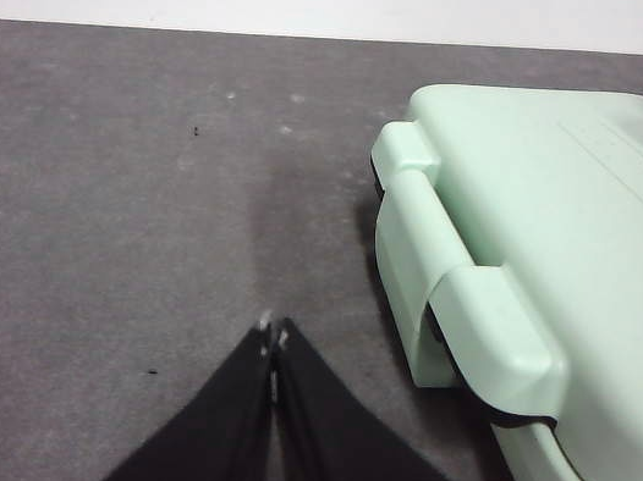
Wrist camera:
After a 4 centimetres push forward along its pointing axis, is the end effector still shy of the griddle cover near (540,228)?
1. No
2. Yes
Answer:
2. Yes
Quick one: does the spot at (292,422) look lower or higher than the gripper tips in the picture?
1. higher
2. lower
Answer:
2. lower
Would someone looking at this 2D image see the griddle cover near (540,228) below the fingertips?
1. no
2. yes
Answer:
1. no
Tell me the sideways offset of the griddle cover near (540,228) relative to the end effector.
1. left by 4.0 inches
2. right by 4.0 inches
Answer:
2. right by 4.0 inches
